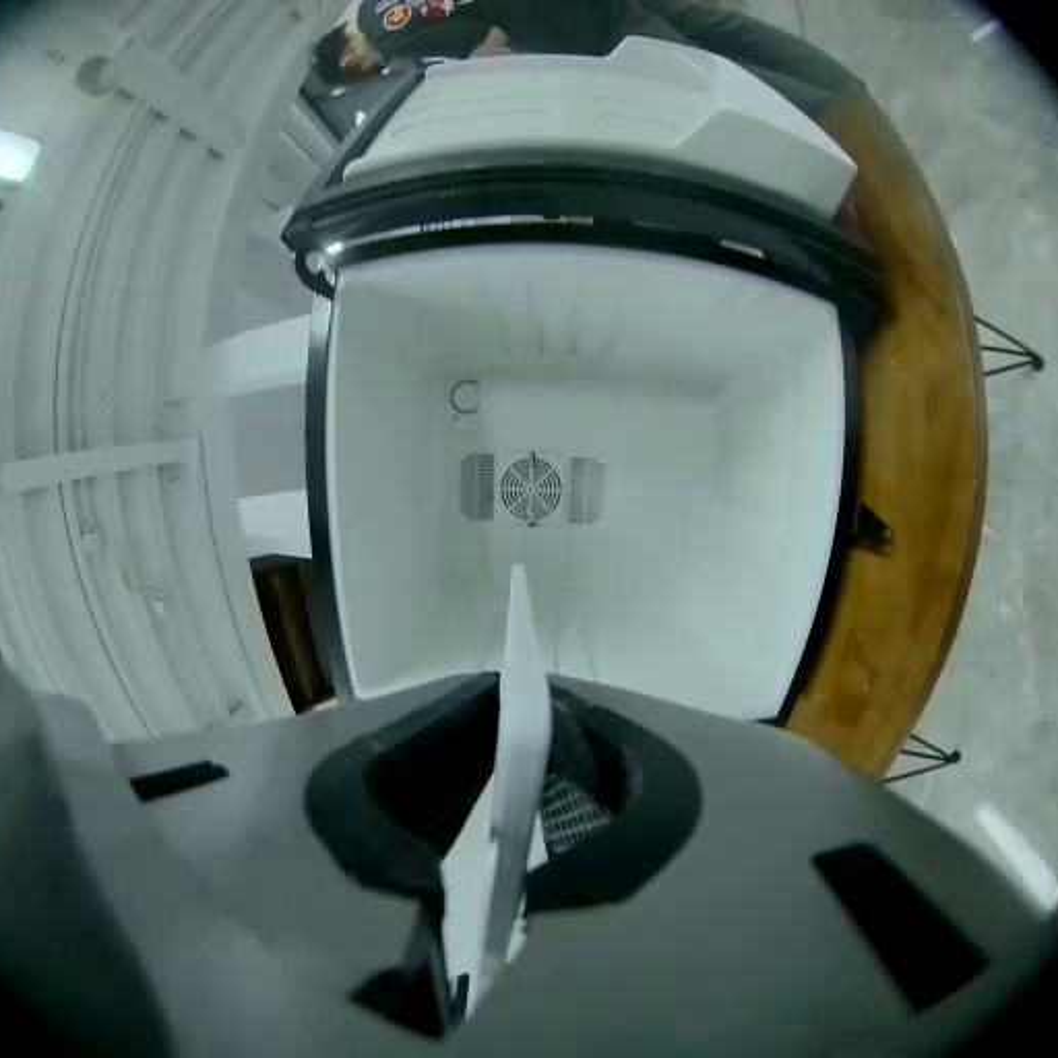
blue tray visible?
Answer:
Nope
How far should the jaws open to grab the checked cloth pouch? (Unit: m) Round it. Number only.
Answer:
No checked cloth pouch in this image
